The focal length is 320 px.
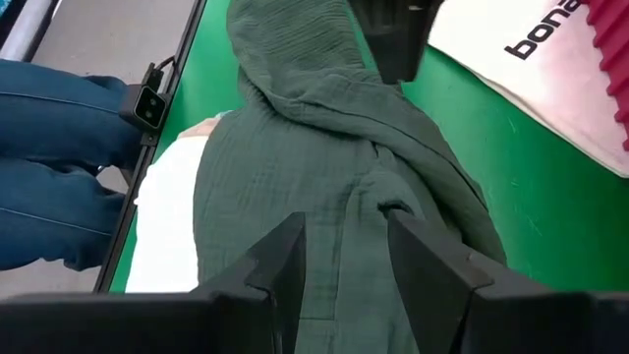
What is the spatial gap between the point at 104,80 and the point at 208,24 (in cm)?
39.7

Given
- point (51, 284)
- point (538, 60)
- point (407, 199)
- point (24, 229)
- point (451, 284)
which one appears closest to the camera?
point (451, 284)

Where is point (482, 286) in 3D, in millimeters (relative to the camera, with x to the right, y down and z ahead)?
(32, 21, 60)

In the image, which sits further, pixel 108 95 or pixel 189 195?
pixel 108 95

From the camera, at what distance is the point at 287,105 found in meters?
0.26

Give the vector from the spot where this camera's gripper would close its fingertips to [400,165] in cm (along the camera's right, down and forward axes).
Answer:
(5.2, -2.6, 11.6)

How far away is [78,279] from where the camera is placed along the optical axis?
4.099 feet

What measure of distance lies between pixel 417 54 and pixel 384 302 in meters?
0.18

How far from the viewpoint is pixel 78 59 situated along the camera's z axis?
1572mm

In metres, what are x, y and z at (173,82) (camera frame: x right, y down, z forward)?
(-0.198, -0.135, 0.453)

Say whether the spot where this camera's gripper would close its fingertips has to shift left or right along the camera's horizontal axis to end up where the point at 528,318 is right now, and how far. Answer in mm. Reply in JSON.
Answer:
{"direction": "right", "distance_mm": 21}

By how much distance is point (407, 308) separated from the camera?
9.0 centimetres

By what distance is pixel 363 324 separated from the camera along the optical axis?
0.19 meters

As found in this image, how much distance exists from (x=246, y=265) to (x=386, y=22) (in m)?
0.20

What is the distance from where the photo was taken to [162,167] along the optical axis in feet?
0.92

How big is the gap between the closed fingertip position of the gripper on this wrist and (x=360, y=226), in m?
0.10

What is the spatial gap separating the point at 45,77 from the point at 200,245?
0.67 meters

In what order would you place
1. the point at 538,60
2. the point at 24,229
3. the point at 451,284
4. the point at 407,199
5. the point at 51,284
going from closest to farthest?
the point at 451,284 → the point at 407,199 → the point at 538,60 → the point at 24,229 → the point at 51,284

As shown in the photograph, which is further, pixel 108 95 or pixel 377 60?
pixel 108 95

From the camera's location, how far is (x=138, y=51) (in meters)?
1.50

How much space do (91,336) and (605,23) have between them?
49.2 centimetres

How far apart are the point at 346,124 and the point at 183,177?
141mm

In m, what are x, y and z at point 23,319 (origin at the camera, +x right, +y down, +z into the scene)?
(-0.032, 0.016, 0.035)

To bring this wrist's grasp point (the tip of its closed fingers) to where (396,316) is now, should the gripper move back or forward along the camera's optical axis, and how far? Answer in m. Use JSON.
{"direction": "forward", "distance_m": 0.081}

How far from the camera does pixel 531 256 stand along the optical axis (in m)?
0.30

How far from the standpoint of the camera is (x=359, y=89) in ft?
0.83

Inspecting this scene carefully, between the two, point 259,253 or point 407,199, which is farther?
point 407,199
